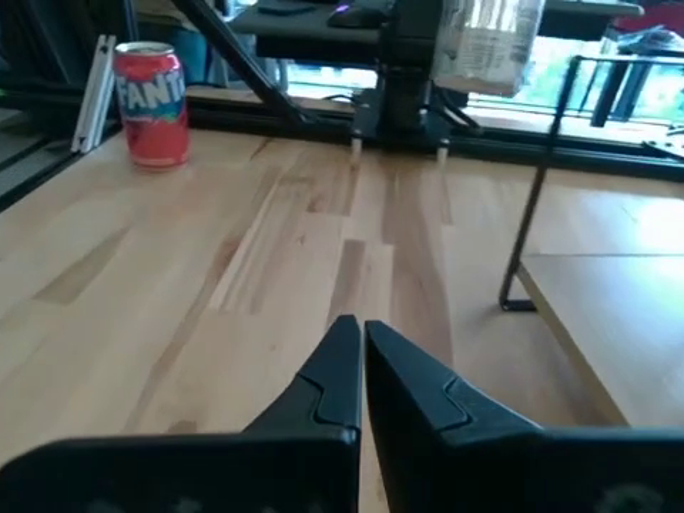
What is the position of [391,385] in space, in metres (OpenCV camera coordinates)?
(0.008, 0.021, 0.077)

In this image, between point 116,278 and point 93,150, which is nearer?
point 116,278

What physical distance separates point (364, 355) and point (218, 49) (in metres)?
0.570

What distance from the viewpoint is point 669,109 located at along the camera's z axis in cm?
314.2

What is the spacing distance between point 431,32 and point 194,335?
40.7 cm

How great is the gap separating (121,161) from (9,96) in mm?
272

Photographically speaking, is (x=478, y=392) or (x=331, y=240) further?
(x=331, y=240)

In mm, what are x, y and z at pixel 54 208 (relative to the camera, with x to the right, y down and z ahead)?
(-271, -45, 425)

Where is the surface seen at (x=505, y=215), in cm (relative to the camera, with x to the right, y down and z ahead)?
(16.6, -4.1, 47.6)

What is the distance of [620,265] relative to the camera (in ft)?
1.101

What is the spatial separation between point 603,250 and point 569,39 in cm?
65.9

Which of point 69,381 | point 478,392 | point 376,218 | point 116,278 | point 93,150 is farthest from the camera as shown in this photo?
point 93,150

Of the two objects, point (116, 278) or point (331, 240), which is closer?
point (116, 278)

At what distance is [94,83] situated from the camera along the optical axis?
0.544 metres

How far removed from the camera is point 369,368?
8.5 centimetres

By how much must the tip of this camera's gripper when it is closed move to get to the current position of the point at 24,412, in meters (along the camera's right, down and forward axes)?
(-0.185, 0.069, 0.141)

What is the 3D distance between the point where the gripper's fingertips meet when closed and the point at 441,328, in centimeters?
23.6

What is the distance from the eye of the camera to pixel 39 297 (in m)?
0.327

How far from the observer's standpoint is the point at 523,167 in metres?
0.584

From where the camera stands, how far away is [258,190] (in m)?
0.485

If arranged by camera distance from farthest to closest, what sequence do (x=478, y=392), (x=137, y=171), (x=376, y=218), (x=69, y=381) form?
(x=137, y=171), (x=376, y=218), (x=69, y=381), (x=478, y=392)

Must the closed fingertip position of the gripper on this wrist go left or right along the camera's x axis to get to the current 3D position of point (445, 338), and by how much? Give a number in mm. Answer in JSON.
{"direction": "right", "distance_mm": 65}

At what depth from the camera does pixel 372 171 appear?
21.31 inches

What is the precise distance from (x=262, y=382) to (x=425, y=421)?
235 mm

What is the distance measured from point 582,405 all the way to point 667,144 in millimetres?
497

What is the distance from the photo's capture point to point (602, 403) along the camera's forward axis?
0.788 ft

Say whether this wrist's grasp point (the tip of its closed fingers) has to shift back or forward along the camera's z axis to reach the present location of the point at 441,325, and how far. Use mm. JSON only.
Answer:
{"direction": "forward", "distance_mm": 226}
